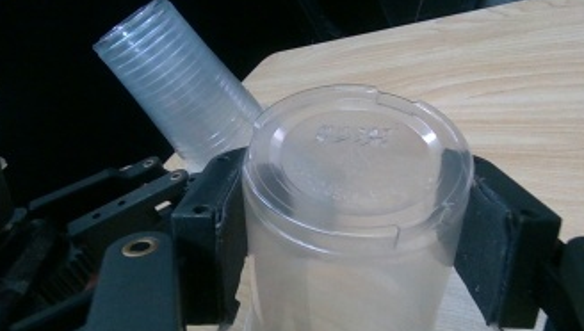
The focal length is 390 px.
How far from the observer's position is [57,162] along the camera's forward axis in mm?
1098

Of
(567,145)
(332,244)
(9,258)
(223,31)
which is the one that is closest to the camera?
(332,244)

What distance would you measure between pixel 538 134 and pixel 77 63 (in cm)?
115.2

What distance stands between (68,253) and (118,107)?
1.13 metres

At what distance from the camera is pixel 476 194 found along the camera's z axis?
3.27 inches

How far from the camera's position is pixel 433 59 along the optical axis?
372 mm

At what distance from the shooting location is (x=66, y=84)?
1071 millimetres

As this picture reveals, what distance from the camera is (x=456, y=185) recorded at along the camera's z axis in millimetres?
80

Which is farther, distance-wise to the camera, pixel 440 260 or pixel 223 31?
pixel 223 31

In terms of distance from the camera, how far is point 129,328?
51 millimetres

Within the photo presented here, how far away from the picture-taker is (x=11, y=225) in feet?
0.49

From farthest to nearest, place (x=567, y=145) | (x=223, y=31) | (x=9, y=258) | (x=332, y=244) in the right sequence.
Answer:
(x=223, y=31) → (x=567, y=145) → (x=9, y=258) → (x=332, y=244)

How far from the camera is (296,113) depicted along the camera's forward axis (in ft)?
0.33

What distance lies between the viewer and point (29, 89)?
1021mm

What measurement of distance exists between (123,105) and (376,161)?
4.004ft

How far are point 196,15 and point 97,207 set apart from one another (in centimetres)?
129.8

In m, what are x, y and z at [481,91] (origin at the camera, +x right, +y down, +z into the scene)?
(0.151, -0.059, 0.300)

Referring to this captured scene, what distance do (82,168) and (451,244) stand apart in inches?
48.64

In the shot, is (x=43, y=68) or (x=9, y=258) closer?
(x=9, y=258)

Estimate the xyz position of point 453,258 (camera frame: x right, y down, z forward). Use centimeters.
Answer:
(3.7, 2.1, 8.7)

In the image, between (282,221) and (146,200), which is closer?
(282,221)

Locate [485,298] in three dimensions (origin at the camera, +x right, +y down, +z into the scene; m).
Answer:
(0.041, 0.028, 0.080)

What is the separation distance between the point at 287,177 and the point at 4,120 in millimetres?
1177
